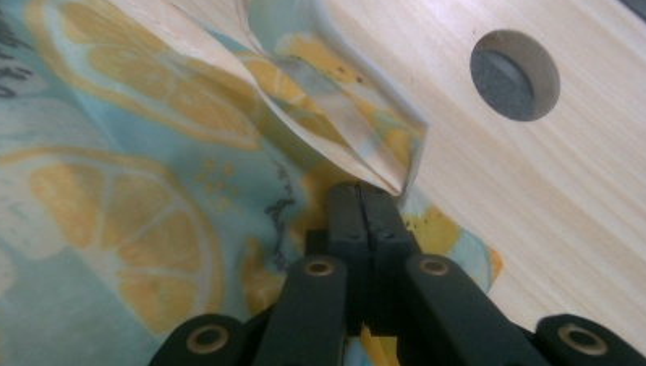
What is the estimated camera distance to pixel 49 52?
0.359 ft

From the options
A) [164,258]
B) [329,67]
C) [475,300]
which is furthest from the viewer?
[329,67]

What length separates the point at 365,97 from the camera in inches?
6.02

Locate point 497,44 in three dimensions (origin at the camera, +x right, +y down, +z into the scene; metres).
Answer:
(0.095, -0.076, 0.192)

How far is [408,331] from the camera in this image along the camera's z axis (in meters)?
0.07

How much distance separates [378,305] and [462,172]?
0.359ft

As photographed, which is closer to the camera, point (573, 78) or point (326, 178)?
point (326, 178)

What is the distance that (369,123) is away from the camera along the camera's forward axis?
5.59 inches

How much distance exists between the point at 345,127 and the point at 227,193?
0.05 m

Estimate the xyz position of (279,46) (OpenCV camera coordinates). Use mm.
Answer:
(-19, -59, 152)

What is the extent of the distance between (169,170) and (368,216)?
6.6cm

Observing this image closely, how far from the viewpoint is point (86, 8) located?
0.382 feet

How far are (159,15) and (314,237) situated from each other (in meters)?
0.10

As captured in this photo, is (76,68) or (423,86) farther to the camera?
(423,86)

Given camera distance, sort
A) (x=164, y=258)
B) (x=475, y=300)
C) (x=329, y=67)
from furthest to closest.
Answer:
(x=329, y=67) → (x=164, y=258) → (x=475, y=300)

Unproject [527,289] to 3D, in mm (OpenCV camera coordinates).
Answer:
(94, 49, 161)

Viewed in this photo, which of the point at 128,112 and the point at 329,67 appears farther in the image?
the point at 329,67

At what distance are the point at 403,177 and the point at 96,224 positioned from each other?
0.10 metres

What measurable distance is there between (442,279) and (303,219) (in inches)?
2.32

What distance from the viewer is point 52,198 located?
9.7cm

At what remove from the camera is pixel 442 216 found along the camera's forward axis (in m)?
0.16

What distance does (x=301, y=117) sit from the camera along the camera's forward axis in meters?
0.13

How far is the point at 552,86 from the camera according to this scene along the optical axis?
18.9 centimetres
